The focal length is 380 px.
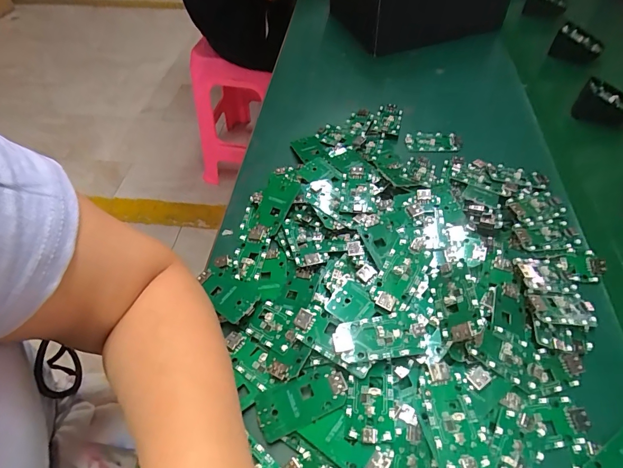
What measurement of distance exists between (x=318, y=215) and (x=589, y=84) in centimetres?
41.1

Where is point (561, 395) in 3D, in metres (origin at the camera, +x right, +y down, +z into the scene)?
(0.176, 0.114, 0.269)

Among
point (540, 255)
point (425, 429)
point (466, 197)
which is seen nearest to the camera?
point (425, 429)

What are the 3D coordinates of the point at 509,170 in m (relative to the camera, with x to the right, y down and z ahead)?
(0.212, -0.068, 0.408)

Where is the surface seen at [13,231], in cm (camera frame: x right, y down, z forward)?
(-13.4, -0.1, 17.1)

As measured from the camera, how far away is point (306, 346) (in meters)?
0.278

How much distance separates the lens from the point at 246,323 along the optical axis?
0.306 m

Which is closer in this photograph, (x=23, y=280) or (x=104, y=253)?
(x=23, y=280)

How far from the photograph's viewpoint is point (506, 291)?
0.292 m

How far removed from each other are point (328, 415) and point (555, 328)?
0.184 metres

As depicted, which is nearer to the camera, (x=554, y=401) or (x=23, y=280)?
(x=23, y=280)

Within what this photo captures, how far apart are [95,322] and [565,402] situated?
1.023 ft

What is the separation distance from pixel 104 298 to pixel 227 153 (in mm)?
1210

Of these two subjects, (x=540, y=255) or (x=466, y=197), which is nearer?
(x=540, y=255)

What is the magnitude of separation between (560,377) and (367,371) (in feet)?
0.466

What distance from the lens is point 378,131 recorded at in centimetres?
46.1

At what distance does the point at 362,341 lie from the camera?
26.7cm

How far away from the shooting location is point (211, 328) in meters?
0.242

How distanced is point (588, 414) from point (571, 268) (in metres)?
0.126

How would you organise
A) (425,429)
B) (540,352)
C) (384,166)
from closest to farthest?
1. (425,429)
2. (540,352)
3. (384,166)

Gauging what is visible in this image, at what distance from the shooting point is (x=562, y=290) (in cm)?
31.2

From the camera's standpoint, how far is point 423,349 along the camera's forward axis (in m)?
0.264

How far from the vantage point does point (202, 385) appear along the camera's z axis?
0.650 ft
